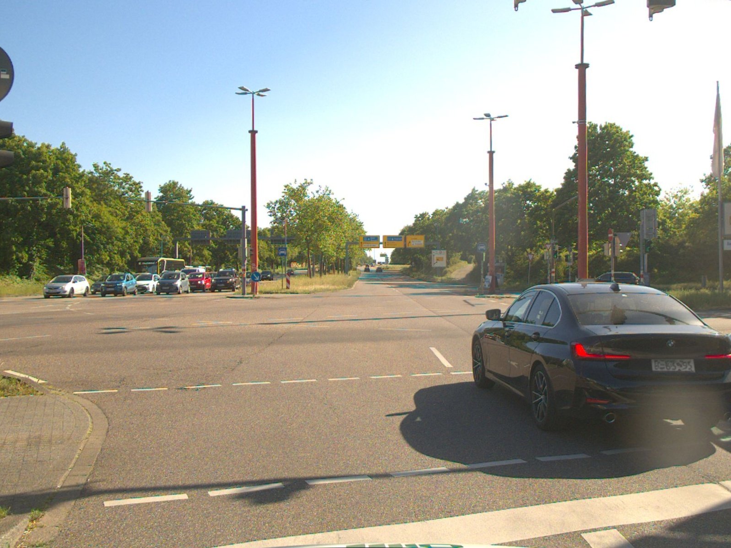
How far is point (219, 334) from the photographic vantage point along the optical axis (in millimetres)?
17977

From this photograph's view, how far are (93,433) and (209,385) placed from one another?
305cm

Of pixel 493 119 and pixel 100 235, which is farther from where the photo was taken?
pixel 100 235

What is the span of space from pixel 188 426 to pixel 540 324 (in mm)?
3855

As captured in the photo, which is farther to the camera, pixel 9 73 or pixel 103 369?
pixel 103 369

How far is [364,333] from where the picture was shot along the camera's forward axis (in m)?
18.5

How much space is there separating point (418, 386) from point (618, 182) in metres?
60.8

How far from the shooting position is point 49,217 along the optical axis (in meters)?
63.3

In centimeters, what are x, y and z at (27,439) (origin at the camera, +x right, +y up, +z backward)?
(-316, -147, -689)

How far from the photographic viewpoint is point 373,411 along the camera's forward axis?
27.5 ft

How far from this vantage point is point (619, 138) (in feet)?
212

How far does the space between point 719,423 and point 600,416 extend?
1.22m

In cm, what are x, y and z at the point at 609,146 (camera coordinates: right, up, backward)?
(2199, 1096, -6636)

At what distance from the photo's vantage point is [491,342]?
32.0ft

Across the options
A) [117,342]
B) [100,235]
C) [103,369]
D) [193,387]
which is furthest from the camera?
[100,235]

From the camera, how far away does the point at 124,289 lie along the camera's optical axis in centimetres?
4937

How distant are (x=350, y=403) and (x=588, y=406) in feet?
10.7

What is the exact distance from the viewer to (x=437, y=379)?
36.0 ft

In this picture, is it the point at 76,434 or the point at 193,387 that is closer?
the point at 76,434

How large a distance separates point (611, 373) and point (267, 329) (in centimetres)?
1382

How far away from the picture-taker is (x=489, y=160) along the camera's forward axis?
2166 inches

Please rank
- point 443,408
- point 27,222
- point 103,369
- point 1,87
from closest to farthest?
point 1,87, point 443,408, point 103,369, point 27,222

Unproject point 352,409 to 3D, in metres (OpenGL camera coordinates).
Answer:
(-0.15, -1.49, -8.51)
